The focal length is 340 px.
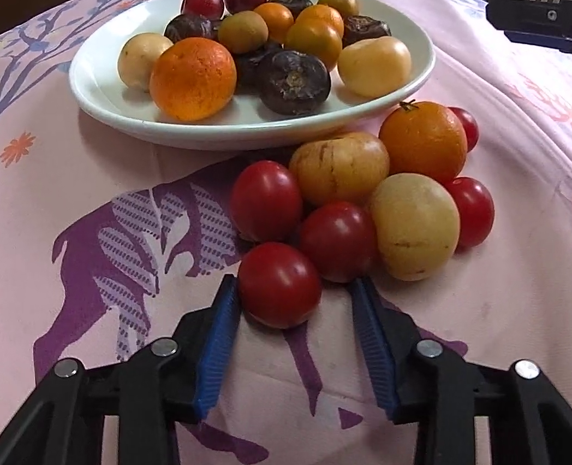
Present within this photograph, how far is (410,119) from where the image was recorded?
0.450 feet

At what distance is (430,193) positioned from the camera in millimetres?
111

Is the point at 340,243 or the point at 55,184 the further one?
the point at 55,184

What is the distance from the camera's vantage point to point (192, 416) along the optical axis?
0.223ft

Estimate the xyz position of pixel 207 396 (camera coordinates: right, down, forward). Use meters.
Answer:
(-0.019, 0.041, 0.074)

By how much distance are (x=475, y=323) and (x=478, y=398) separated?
0.063 metres

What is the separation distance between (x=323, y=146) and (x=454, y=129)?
2.49 inches

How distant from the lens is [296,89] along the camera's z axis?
0.161 metres

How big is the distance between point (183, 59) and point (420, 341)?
0.512ft

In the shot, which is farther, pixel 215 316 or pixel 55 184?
pixel 55 184

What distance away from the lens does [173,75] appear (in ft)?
0.474

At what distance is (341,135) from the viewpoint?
0.461 ft

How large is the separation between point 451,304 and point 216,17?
27.2cm

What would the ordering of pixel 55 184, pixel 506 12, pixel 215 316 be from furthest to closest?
pixel 55 184 → pixel 506 12 → pixel 215 316

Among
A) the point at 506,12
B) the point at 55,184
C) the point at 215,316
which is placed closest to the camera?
the point at 215,316

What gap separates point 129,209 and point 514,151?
0.741 ft

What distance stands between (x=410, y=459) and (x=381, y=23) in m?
0.273

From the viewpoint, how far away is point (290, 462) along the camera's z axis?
0.095m

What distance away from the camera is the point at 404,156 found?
0.136 metres

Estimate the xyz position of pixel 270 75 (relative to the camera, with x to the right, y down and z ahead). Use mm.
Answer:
(-8, -80, 159)

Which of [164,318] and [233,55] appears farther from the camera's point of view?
[233,55]

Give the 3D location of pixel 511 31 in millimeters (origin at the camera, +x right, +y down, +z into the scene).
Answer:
(123, -106, 127)

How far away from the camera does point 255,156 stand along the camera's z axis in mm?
170
